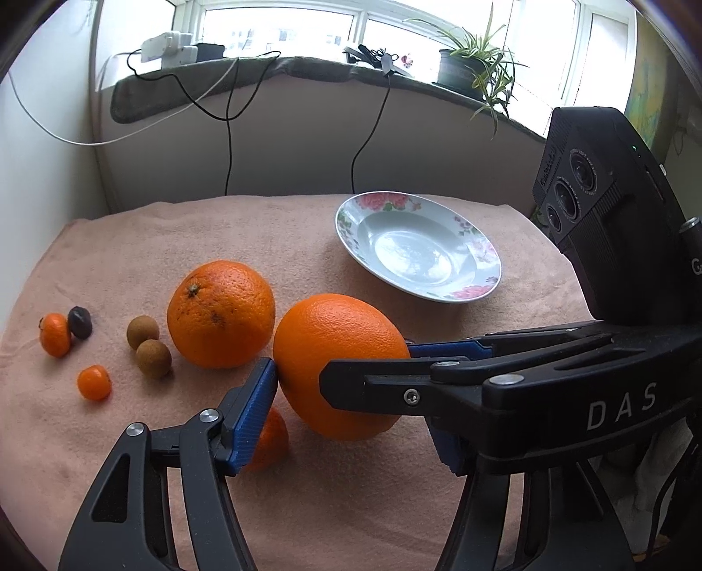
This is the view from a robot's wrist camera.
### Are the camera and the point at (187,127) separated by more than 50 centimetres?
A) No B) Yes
A

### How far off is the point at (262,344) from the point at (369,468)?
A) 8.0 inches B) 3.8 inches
B

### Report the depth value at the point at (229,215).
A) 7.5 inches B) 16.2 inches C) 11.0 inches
C

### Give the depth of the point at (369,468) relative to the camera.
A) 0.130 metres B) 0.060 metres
A

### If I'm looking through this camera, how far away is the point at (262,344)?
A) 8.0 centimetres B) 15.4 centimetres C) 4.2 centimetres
B

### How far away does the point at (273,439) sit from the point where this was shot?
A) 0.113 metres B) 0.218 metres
A

